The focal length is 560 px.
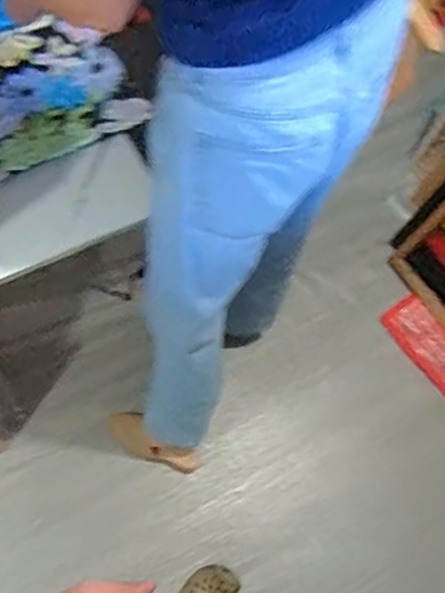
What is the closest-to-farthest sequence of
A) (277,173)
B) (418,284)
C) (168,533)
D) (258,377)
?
(277,173)
(168,533)
(258,377)
(418,284)

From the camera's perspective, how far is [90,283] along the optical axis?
5.039 ft

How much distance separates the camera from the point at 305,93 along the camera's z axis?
2.352ft

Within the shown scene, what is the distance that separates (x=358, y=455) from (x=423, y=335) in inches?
15.87

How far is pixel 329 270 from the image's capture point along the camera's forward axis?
1.627 metres

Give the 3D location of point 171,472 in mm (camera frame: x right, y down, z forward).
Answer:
(-131, 453, 1375)

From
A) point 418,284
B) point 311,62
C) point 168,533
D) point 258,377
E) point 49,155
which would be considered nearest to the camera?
point 311,62

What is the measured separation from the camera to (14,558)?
1224 mm

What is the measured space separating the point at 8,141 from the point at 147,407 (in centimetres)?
68.6

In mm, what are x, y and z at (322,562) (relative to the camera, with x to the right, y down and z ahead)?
(247, 659, 1331)

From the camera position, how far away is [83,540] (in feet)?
4.158

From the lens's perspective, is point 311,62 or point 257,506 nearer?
point 311,62

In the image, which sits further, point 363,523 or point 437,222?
point 437,222

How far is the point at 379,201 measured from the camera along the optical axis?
1754 mm

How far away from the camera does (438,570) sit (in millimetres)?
1342

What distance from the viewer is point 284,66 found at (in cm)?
69.0

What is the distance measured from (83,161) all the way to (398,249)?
3.349ft

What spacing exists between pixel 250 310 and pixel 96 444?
520mm

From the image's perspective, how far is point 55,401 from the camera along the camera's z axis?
4.639 feet

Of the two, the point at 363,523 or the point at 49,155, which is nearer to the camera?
the point at 49,155

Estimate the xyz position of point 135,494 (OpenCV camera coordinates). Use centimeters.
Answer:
(-21.9, 50.1, 133.7)

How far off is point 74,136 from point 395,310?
42.09 inches

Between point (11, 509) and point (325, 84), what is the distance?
1.131 metres
